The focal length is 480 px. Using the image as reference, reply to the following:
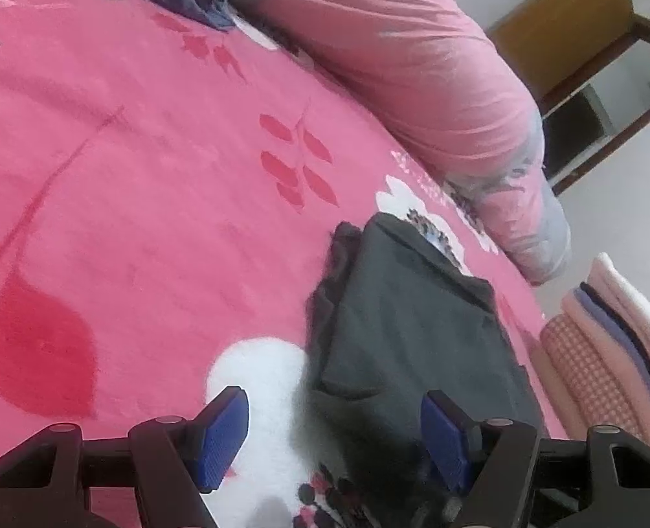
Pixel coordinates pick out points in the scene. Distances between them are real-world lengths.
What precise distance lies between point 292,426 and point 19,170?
15.9 centimetres

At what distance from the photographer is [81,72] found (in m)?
0.245

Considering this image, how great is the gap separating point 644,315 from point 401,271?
1.540ft

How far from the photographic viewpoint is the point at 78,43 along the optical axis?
26.8cm

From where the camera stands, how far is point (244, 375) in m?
0.203

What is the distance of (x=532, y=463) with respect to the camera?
79 mm

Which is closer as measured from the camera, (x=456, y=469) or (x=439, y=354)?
(x=456, y=469)

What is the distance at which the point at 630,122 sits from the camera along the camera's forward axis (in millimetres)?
2059

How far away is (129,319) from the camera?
0.566 feet

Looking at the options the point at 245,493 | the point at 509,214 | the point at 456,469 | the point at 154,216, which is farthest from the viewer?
the point at 509,214

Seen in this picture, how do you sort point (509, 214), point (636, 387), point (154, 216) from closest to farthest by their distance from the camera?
point (154, 216) < point (636, 387) < point (509, 214)

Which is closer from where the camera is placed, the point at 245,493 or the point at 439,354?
the point at 245,493

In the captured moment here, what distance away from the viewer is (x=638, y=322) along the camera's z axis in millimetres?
582

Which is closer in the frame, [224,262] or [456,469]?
[456,469]

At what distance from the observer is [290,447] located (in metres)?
0.194

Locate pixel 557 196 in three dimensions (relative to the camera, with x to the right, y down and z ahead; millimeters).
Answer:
(1133, -340, 2173)

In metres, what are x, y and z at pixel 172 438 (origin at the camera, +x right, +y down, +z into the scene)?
(-0.032, 0.036, 0.094)

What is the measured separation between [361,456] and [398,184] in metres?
0.520

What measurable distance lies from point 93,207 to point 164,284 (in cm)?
4.6

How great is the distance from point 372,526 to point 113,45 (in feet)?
1.142

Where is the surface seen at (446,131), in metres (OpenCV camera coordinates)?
(0.217, -0.240, 0.833)

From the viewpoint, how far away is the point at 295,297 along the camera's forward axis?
279 millimetres

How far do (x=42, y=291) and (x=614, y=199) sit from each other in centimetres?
225.9
